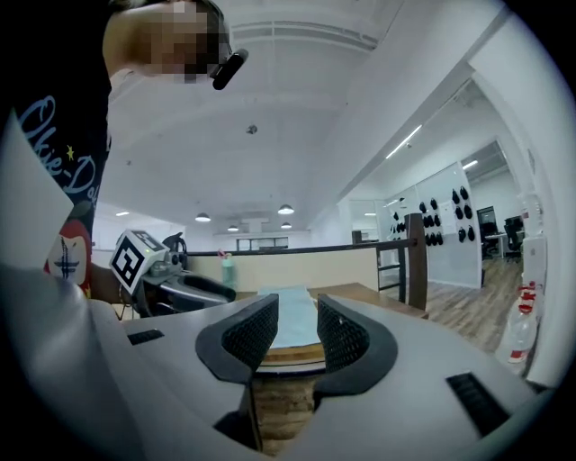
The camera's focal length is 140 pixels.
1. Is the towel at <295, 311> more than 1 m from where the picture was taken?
nope
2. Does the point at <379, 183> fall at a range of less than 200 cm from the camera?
nope
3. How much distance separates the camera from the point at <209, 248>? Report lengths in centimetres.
551.8 cm
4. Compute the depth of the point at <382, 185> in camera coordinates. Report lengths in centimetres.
385.4 cm
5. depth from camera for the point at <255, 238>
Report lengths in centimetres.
594.8 cm
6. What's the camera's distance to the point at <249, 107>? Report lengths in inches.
78.1 in
